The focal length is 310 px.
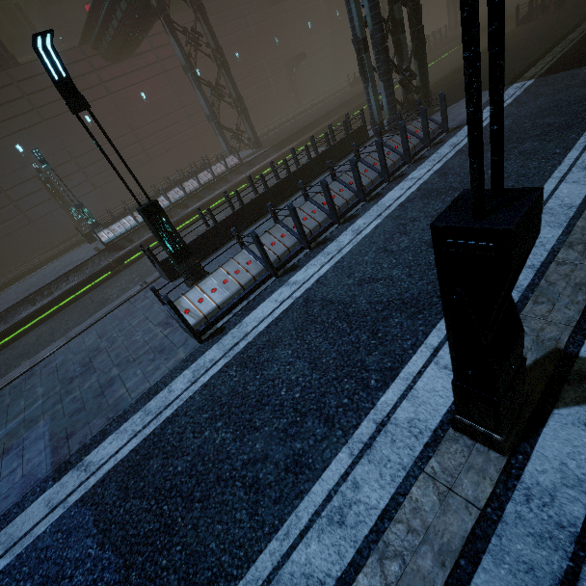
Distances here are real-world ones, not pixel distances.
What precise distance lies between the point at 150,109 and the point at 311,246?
31.9 m

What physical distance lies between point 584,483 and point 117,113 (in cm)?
3735

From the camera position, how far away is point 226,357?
5.83 metres

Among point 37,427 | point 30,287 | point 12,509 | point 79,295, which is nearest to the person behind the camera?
point 12,509

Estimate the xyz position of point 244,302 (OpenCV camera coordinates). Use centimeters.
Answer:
(-112, 22, 708)

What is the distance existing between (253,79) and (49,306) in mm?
34005

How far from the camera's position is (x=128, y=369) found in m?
6.78

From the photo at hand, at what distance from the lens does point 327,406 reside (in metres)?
4.17

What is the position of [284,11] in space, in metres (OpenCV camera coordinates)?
(-0.97, -33.26, 37.10)

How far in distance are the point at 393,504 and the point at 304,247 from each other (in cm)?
593

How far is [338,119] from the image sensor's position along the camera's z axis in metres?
24.8

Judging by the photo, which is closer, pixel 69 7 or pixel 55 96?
pixel 55 96

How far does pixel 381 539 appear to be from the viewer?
9.27 ft

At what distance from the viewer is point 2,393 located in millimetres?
8249

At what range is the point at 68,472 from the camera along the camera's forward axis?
5.02m

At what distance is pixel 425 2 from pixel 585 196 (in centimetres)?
6399

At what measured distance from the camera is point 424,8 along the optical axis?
52403 millimetres

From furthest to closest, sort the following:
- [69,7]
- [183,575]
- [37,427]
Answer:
1. [69,7]
2. [37,427]
3. [183,575]

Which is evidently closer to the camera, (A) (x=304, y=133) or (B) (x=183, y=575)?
(B) (x=183, y=575)

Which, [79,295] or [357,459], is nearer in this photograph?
[357,459]

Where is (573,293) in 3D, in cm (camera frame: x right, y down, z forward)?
(369, 1, 407)

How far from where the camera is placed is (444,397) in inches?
145

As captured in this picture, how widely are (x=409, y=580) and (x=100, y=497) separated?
4227 millimetres
